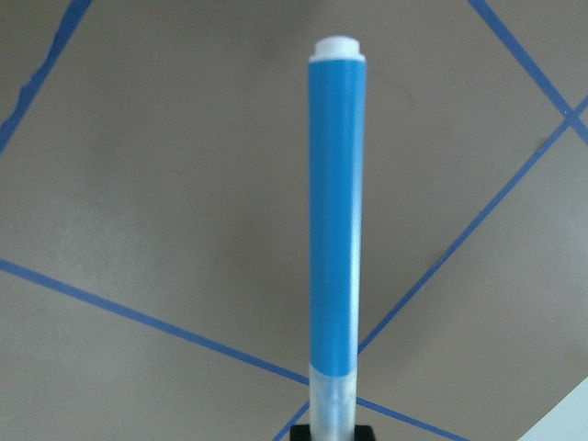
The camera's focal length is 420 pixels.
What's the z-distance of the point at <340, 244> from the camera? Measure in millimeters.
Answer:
approximately 125mm
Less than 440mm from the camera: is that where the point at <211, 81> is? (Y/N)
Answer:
Y
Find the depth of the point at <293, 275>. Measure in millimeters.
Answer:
approximately 424mm
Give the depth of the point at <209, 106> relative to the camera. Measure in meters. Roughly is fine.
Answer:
approximately 0.33m
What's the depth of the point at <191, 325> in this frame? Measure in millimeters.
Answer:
approximately 418mm
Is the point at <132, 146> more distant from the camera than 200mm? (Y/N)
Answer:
Y
